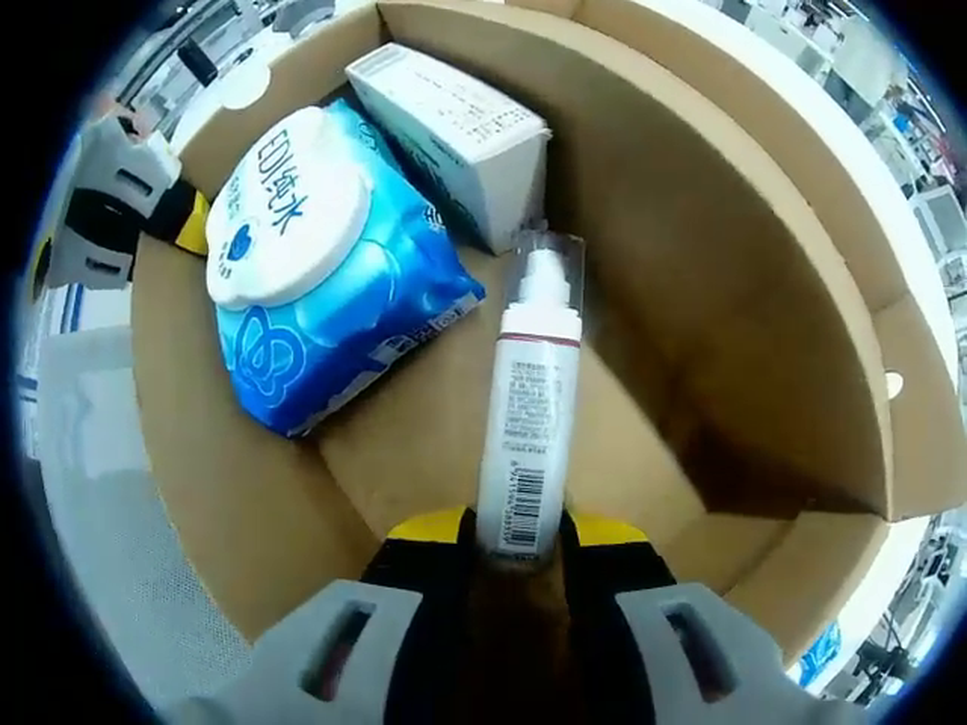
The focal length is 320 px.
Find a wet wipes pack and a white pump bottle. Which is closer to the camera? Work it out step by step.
Wet wipes pack: at (325, 251), depth ~ 7.1 cm
White pump bottle: at (531, 410), depth ~ 9.6 cm
Comparison: 7.1 < 9.6
Closer to the camera: wet wipes pack
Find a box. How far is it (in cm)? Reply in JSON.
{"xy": [727, 302], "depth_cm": 6.5}
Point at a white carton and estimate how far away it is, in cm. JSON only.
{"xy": [454, 127], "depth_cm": 7.0}
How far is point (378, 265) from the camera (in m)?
0.079
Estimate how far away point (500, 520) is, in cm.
9.3
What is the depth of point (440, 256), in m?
0.087
